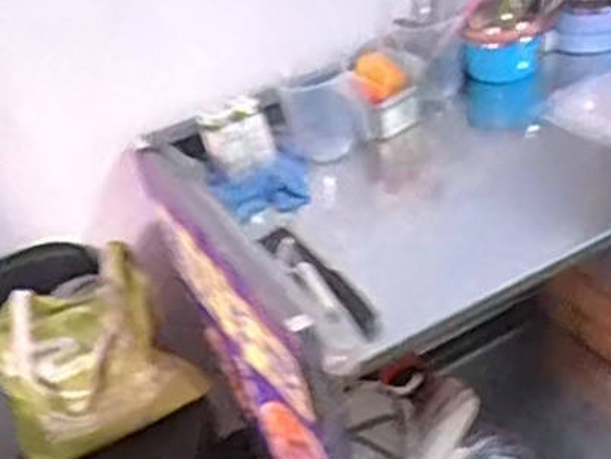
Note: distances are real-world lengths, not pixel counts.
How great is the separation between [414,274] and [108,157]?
605mm

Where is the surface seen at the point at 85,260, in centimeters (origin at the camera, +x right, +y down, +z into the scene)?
(-35.4, 5.4, 144.3)

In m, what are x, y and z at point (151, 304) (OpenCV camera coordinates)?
(-0.258, 0.130, 1.474)

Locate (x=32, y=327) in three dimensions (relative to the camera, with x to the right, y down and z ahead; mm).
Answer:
(-421, 156, 1377)

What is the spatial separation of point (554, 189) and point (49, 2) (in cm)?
90.0

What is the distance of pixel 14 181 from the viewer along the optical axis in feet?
5.203

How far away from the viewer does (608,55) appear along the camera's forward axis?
4.869ft

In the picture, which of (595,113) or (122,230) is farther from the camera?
(122,230)

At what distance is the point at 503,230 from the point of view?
4.807 feet

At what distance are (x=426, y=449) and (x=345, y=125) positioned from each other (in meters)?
0.547

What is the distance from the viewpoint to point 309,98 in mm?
1329

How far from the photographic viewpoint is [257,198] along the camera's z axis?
4.323 ft

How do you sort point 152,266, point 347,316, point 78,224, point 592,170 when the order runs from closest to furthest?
point 347,316
point 592,170
point 152,266
point 78,224

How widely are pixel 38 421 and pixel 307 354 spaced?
0.591 m

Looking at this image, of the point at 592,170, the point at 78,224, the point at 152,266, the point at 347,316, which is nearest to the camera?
the point at 347,316

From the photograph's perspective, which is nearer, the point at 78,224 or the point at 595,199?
the point at 595,199

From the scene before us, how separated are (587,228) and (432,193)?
277mm

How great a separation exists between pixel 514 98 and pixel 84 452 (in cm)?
93.3

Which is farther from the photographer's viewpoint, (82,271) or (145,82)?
(145,82)

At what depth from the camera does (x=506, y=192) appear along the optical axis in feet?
4.693

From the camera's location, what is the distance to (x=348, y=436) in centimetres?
141.3

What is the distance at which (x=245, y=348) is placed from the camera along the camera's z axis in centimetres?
120.6

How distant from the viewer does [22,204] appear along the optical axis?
1.594 m
